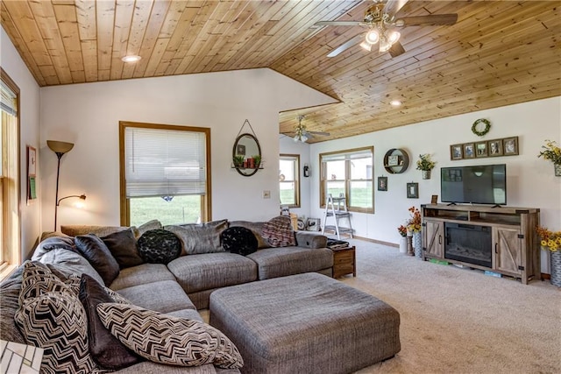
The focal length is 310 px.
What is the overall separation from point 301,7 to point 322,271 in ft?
9.73

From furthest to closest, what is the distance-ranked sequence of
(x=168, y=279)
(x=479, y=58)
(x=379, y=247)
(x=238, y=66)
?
1. (x=379, y=247)
2. (x=238, y=66)
3. (x=479, y=58)
4. (x=168, y=279)

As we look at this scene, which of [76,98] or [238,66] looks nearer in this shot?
[76,98]

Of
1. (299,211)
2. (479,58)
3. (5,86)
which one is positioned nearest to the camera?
(5,86)

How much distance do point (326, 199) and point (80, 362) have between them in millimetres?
7144

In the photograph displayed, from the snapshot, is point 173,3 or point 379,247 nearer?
point 173,3

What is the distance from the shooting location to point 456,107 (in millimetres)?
4820

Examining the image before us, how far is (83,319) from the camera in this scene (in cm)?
124

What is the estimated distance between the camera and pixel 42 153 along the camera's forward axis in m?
3.36

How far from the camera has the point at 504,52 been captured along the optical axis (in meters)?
3.32

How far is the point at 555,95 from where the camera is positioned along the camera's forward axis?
395 cm

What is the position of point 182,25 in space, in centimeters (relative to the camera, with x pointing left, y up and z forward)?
(82, 135, 258)

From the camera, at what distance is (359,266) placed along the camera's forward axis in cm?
487

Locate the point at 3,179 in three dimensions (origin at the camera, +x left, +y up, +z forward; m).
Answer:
(2.12, 0.06, 2.35)

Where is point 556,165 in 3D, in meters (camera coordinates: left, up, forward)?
(-3.54, 0.28, 3.94)

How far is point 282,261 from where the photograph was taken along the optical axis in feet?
11.6

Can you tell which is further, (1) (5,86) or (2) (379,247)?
(2) (379,247)

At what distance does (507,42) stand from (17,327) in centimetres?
437

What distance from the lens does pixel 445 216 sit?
5.11 meters

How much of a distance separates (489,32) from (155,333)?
12.6 feet

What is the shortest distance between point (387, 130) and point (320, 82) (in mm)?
2265

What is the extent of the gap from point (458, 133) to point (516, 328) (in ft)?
10.8

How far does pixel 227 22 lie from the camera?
271 cm
